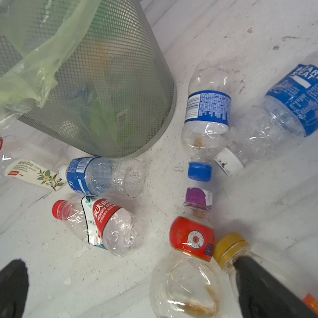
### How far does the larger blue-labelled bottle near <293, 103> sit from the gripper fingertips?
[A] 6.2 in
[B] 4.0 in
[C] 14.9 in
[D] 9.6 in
[D] 9.6 in

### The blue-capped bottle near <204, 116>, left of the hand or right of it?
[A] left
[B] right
[B] right

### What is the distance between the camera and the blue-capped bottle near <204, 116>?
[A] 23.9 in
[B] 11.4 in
[B] 11.4 in

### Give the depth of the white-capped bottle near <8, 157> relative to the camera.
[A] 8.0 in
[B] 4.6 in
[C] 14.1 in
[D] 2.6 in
[C] 14.1 in

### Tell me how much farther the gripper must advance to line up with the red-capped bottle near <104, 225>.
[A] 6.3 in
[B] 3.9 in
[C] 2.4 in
[A] 6.3 in

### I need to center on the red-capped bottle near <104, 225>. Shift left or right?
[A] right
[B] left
[B] left

